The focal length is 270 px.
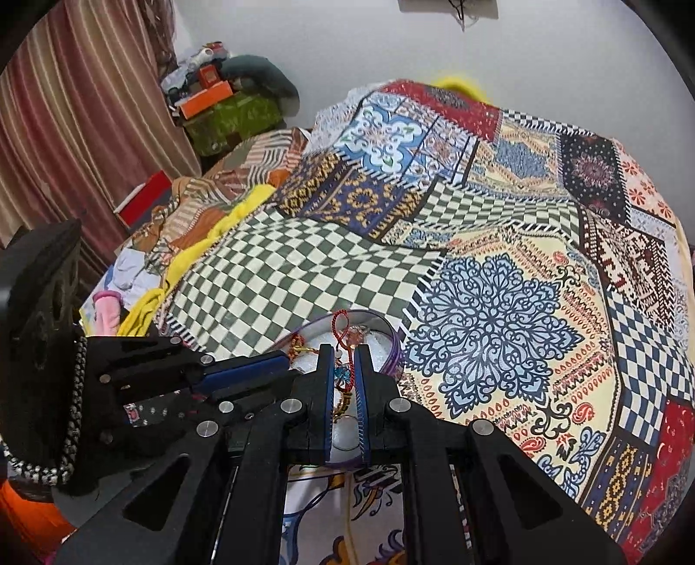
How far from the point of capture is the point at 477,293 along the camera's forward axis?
18.4 cm

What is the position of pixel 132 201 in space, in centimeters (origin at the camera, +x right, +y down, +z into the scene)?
(-84.9, -35.1, 82.1)

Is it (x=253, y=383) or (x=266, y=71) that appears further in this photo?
(x=266, y=71)

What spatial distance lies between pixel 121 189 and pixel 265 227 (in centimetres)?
154.2

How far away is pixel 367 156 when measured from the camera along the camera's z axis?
367 millimetres

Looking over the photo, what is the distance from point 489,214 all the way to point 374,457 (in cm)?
29.8

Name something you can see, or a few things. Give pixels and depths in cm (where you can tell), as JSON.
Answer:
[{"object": "tin", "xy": [397, 348], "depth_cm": 15.4}, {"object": "striped curtain", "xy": [78, 131]}, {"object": "red cord", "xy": [340, 324]}]

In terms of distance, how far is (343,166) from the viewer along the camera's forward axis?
1.162 ft

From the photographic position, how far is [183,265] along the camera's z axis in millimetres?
372

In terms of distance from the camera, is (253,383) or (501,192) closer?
(253,383)

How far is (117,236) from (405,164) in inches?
63.74

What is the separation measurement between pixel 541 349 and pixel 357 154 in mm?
345

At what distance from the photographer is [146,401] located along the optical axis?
0.200 metres

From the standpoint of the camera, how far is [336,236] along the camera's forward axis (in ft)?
0.922

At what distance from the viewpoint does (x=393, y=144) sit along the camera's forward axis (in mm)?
368

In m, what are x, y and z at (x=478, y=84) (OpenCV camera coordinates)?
(0.599, -0.866, 0.782)

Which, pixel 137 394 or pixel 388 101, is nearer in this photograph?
pixel 137 394

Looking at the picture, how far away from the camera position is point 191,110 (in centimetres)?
99.5
